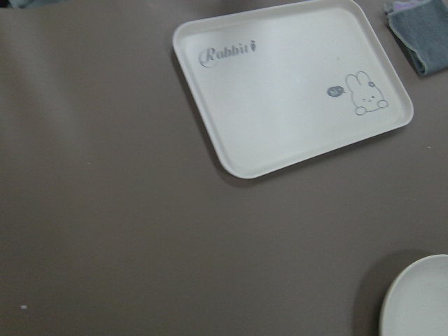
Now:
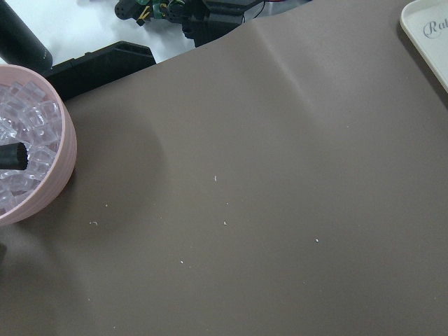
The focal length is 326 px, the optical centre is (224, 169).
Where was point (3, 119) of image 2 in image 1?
out of view
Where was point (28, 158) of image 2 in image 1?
out of view
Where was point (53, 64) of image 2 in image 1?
out of view
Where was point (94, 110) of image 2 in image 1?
out of view
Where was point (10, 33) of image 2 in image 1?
out of view
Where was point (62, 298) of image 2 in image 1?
out of view
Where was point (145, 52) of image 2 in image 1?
out of view
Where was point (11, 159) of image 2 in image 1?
out of view
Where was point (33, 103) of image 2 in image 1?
out of view
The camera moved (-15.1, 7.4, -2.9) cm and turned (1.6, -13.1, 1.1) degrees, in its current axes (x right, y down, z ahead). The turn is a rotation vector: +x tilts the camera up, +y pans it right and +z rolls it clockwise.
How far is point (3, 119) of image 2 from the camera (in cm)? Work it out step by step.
Match in image 1: out of view, so can't triangulate
Estimated depth ≈ 40.5 cm
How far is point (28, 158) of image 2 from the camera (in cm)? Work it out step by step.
Match in image 1: out of view, so can't triangulate
Estimated depth ≈ 39.4 cm
